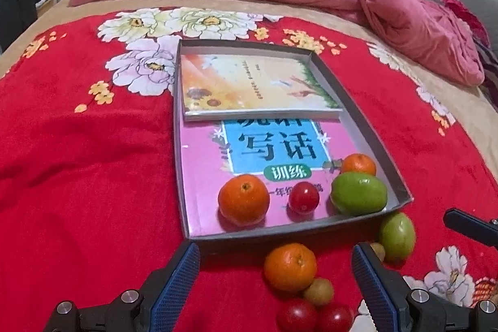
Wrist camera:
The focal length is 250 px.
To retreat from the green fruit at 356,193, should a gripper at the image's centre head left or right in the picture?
Left.
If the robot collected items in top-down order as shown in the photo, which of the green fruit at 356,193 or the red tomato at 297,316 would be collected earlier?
The green fruit.
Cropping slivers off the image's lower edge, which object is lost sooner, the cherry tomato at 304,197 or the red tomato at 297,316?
The red tomato.
